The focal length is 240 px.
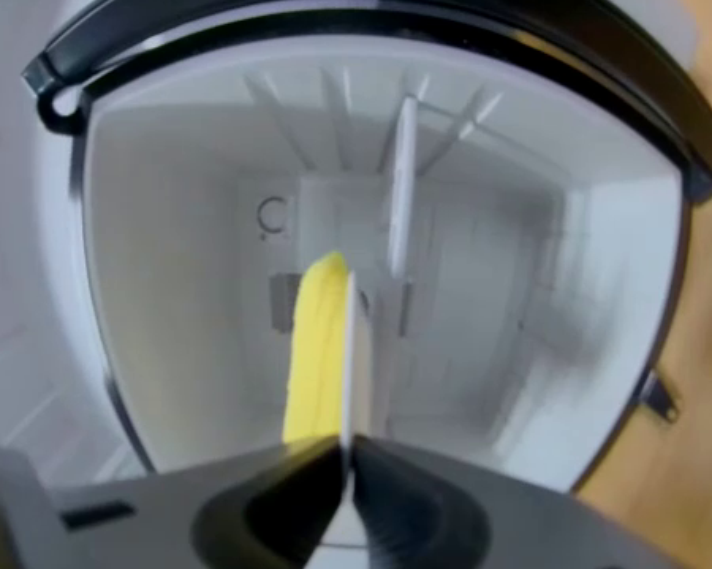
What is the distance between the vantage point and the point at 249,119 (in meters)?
0.138

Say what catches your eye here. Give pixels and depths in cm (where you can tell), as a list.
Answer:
- plate (350, 373)
- corn (315, 346): 12.2 cm

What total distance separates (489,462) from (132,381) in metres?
0.406

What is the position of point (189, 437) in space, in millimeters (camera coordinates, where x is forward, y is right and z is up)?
(174, -166, -146)

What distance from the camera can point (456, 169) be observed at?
0.741ft

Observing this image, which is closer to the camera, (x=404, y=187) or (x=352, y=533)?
(x=404, y=187)

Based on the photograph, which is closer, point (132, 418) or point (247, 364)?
point (132, 418)

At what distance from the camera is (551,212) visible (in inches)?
9.20

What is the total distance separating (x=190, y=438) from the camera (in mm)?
176

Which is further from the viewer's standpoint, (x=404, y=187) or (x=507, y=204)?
(x=507, y=204)

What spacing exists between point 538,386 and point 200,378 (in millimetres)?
381

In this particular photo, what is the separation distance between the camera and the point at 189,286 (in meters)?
0.199

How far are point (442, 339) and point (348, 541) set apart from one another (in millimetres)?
271

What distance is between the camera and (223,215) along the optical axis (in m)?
0.256

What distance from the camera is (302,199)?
29.2cm

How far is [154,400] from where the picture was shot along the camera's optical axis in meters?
0.142

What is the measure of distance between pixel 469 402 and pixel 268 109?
1.431ft

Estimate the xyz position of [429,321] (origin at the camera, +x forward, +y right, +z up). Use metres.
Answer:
(0.315, 0.101, -0.049)
